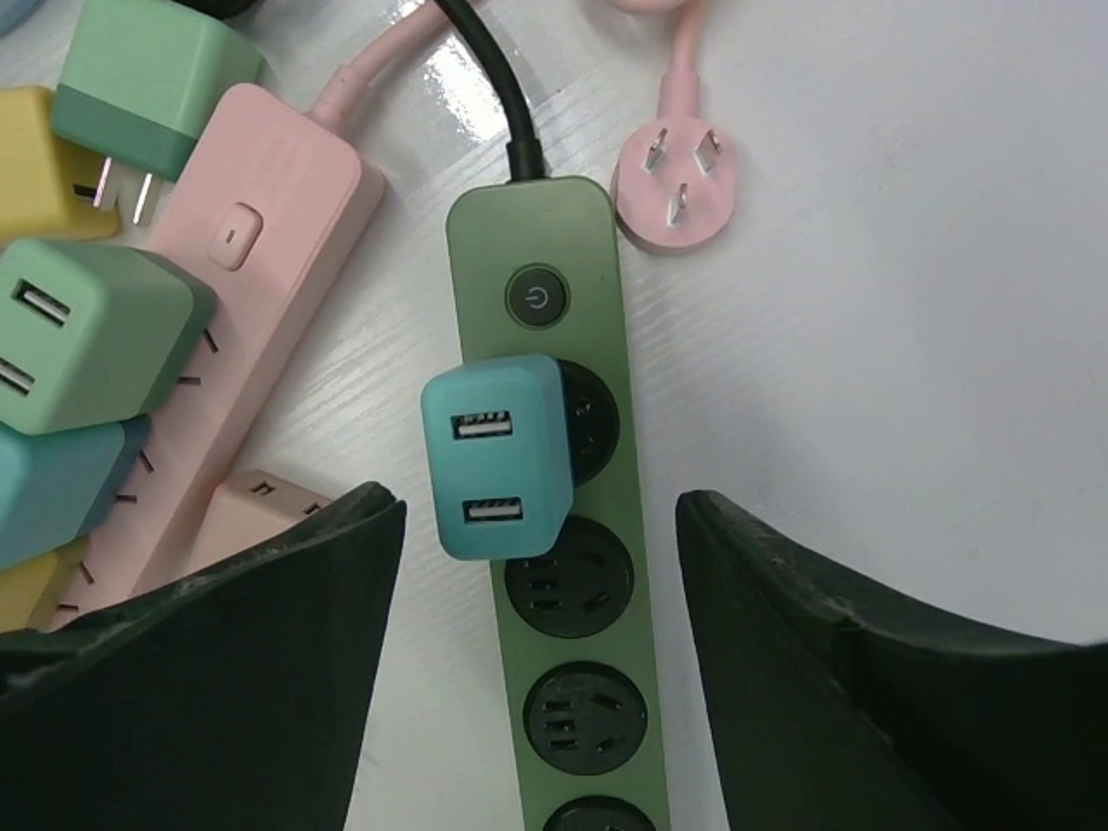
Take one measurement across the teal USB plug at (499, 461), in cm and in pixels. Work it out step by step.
Real size ≈ 4.2 cm
Edge pixels: (488, 361), (510, 557)
Size in the image = √((510 - 488)² + (557 - 361)²) = 197 px
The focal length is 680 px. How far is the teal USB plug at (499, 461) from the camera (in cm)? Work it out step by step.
Distance from the camera = focal length · real size / size in the image = 680 · 4.2 / 197 = 14.5 cm
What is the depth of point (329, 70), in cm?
20.4
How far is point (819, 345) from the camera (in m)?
0.210
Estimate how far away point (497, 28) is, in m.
0.199
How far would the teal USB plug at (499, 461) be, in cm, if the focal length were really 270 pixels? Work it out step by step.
Distance from the camera = focal length · real size / size in the image = 270 · 4.2 / 197 = 5.8 cm
